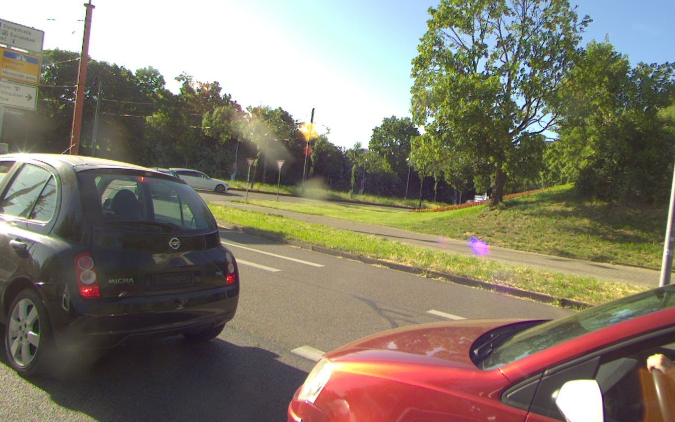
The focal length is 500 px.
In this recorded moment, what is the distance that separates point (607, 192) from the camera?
20.6 metres

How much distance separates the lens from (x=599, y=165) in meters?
21.2

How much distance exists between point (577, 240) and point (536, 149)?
4292mm

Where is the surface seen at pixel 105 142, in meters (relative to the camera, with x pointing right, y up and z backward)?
(-30.41, 8.70, -67.83)

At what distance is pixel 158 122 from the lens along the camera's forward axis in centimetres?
7909

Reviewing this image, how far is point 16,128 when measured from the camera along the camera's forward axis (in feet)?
210

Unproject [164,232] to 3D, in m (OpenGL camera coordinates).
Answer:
(-1.32, -0.16, -3.93)

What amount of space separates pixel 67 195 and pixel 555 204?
2159cm

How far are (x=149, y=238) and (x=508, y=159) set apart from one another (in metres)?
18.5

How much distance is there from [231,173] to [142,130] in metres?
13.8

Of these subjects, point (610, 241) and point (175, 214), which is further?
point (610, 241)

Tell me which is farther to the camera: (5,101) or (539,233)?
(5,101)

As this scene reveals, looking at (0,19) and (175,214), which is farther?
(0,19)

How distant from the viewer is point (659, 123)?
21.7m

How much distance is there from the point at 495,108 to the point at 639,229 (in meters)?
7.51

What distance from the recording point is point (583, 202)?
21.0m

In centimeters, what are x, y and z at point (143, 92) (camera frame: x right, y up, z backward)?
(-2750, 1631, -7256)

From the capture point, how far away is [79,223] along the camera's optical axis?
3.62 meters

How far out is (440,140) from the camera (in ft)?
65.9

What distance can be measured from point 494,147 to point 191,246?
19847mm

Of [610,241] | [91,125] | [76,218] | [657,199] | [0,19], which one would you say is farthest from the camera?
[91,125]

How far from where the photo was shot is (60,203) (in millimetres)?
4433

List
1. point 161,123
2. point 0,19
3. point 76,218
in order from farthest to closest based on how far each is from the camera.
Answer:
point 161,123 > point 0,19 > point 76,218
